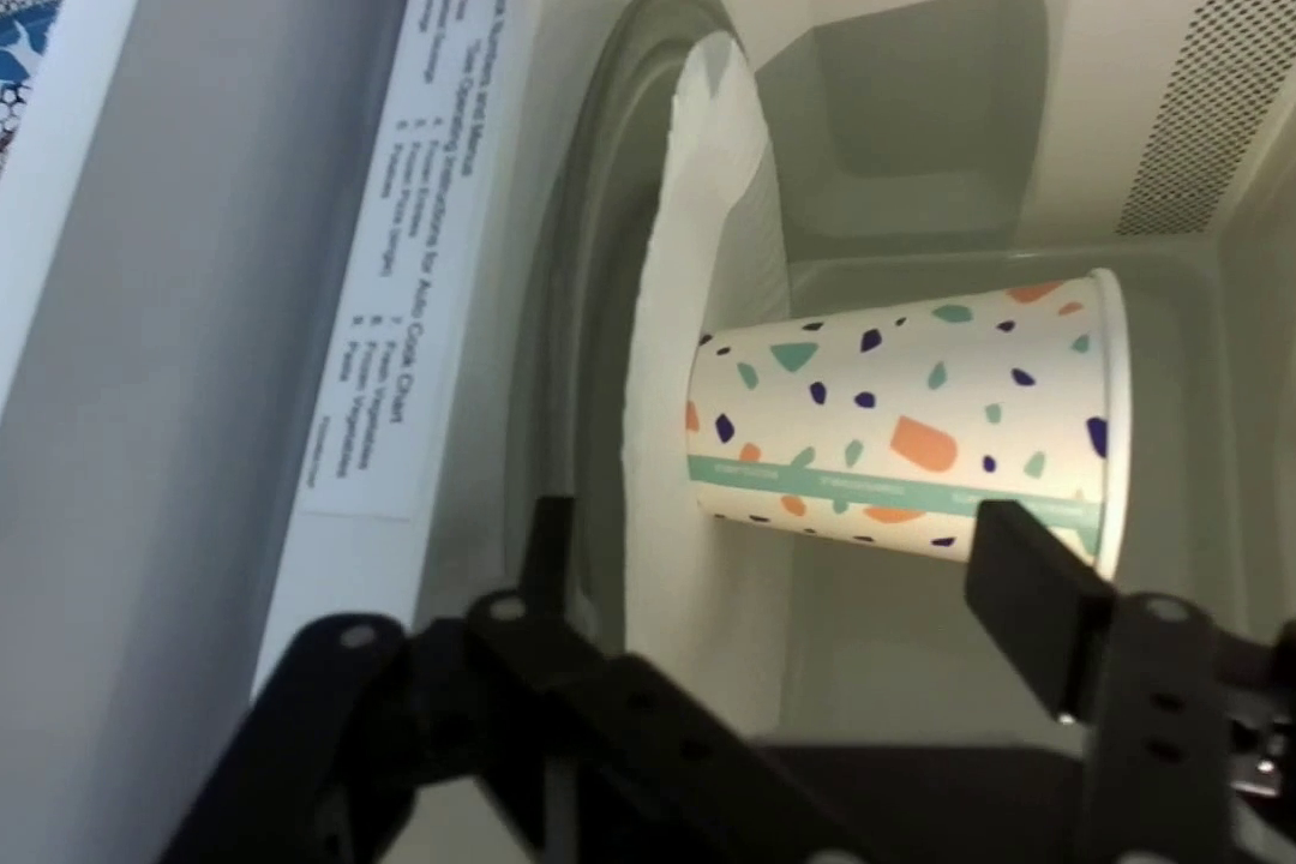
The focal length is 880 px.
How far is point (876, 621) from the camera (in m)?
0.363
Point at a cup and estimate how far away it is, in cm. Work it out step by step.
Location: (887, 415)
Edge pixels: (686, 413), (1129, 424)
Size in the image = sqrt((1129 - 686)^2 + (424 - 413)^2) = 443 px
Real size ≈ 11.1 cm
Depth = focal length * real size / size in the image = 880 * 11.1 / 443 = 22.0 cm
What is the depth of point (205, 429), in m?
0.162
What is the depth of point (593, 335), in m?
0.197
